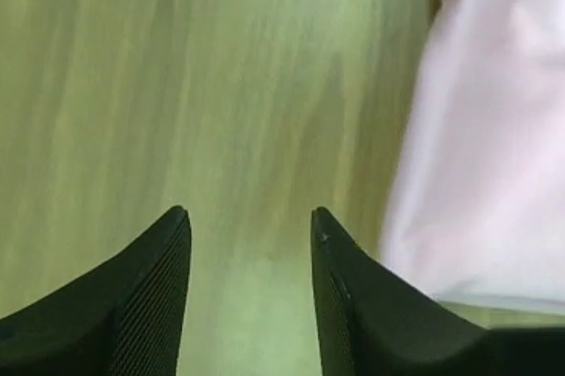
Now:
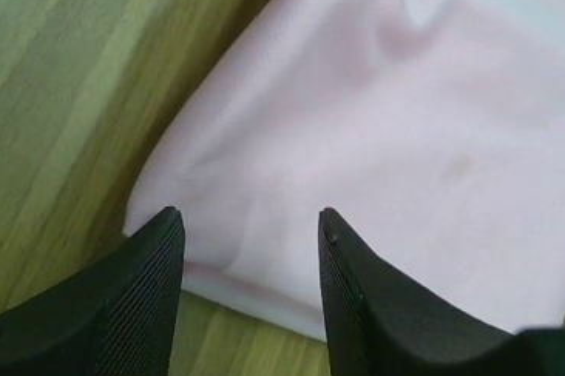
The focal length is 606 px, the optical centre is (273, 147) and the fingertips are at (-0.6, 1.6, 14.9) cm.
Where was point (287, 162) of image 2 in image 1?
[496, 195]
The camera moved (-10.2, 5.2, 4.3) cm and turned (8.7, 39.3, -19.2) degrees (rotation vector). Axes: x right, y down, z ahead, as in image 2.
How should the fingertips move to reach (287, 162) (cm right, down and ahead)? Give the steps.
Match in image 1: (496, 195)
Lens distortion: small
With the camera's turn undone = (496, 195) rotated by (-8.7, -39.3, 19.2) degrees = (24, 292)
Shift in x = 24 − 287 = -263 px
Pixels from centre = 24 − 273 = -249 px
Depth = (focal length × move right − pixels from centre × move ahead) ÷ shift = (606 × (-10.2) − (-249) × 4.3) ÷ (-263) = (-6181.2 − (-1070.7)) ÷ (-263) = -5110.5 ÷ (-263) = 19.4 cm
Right of the camera = (x − centre x) × depth ÷ focal length = (287 − 273) × 19.4 ÷ 606 = 0.4 cm
Down from the camera = (y − centre y) × depth ÷ focal length = (162 − 147) × 19.4 ÷ 606 = 0.5 cm
Offset = (right, down, depth) − fingertips = (0.4, 0.5, 19.4) − (-0.6, 1.6, 14.9) = (1.0, -1.1, 4.5) cm
Would closing now pinch that exact spot? no
